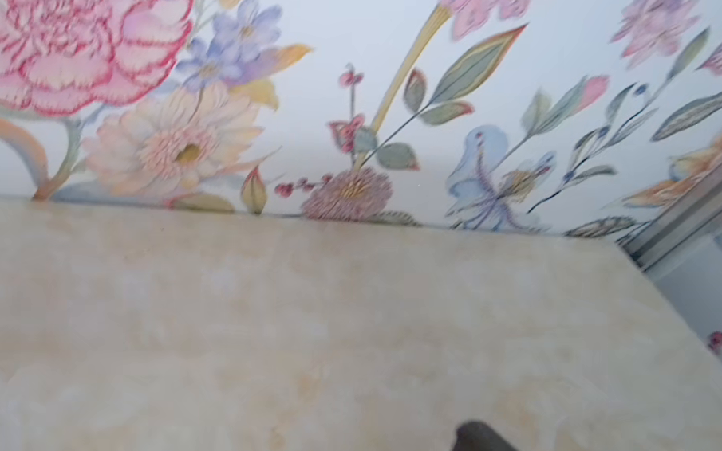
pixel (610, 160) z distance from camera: 66.1 cm
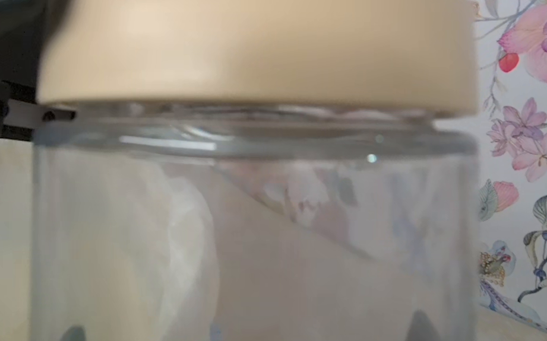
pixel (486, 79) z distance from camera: 49.3 cm
